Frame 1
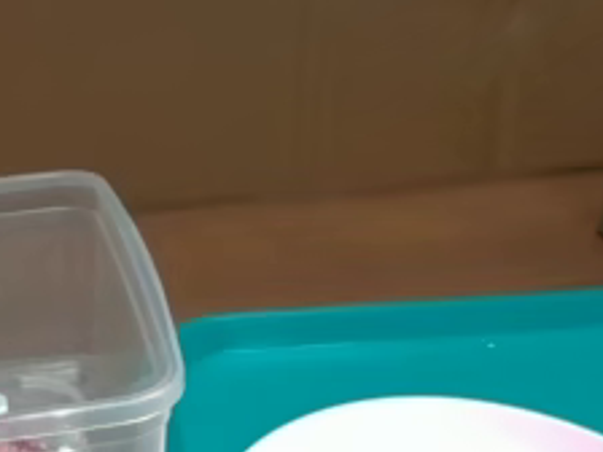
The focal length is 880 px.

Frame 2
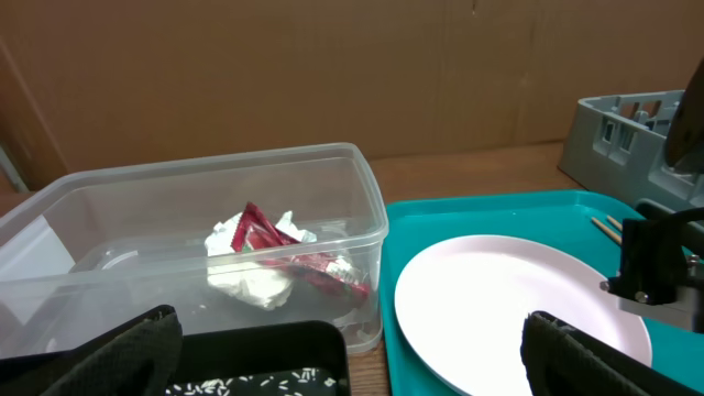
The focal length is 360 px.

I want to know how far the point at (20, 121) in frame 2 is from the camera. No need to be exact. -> 0.58m
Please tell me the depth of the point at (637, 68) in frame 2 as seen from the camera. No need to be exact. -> 0.58m
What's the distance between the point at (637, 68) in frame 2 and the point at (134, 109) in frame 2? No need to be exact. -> 0.82m
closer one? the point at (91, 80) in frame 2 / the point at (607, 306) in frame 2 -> The point at (607, 306) in frame 2
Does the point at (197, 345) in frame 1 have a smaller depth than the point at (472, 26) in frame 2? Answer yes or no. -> Yes
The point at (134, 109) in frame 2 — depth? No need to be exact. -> 0.56m
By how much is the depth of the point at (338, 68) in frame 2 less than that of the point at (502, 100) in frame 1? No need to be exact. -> 0.12m
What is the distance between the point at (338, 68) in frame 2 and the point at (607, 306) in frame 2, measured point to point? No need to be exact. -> 0.45m
